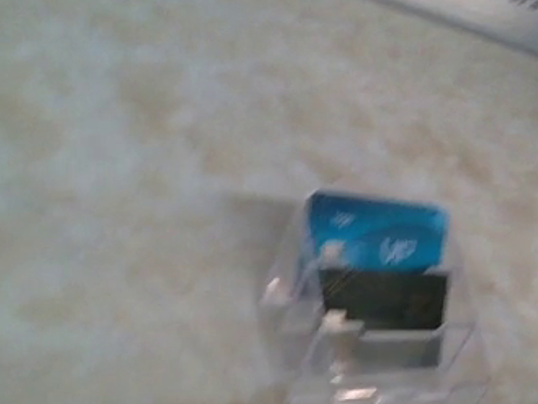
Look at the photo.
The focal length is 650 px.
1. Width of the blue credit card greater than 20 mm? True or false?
True.
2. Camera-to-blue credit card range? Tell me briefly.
Close to 342 mm.
